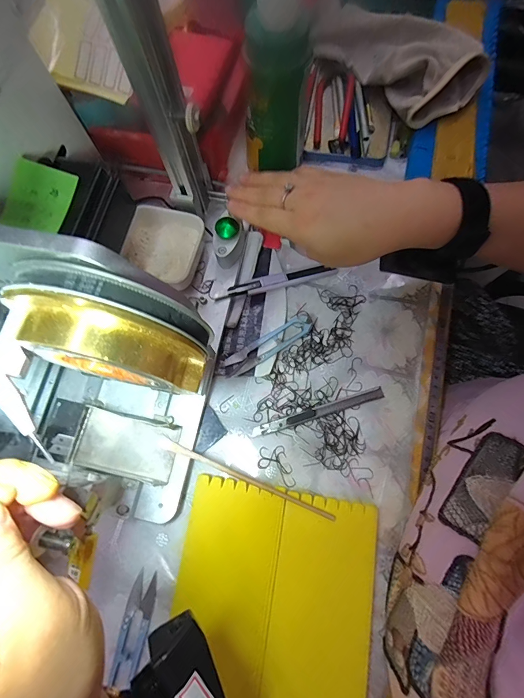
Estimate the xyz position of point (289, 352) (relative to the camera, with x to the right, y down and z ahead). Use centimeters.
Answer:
(2.9, 0.4, 36.6)

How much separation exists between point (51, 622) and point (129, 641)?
0.725ft

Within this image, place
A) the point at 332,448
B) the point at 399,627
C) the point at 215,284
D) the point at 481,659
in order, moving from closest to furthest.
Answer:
the point at 481,659
the point at 399,627
the point at 332,448
the point at 215,284

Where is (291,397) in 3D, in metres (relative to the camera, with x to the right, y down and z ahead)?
(0.029, 0.048, 0.351)

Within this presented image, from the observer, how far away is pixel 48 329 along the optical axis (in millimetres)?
177

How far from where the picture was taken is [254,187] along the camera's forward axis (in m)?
0.332

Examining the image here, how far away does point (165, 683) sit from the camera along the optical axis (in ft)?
0.618

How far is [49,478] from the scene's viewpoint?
0.163 meters

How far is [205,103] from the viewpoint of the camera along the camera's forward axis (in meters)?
0.317

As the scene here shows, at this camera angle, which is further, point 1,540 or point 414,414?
point 414,414

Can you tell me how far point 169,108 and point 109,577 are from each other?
1.281ft

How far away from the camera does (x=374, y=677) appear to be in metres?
0.284

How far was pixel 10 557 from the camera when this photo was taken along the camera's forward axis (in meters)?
0.139

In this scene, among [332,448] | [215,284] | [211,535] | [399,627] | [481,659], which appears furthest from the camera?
[215,284]

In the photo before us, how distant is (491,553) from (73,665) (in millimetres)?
212

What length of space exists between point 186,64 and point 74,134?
0.418ft

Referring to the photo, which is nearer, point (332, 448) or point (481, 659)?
point (481, 659)

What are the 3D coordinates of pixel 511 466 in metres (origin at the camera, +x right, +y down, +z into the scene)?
(0.162, 0.076, 0.231)

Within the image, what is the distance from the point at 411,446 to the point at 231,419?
172 mm

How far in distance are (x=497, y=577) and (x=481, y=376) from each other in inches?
11.64

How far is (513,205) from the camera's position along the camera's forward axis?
0.278m

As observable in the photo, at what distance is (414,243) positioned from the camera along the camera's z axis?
280 mm

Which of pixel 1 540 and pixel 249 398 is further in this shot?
pixel 249 398
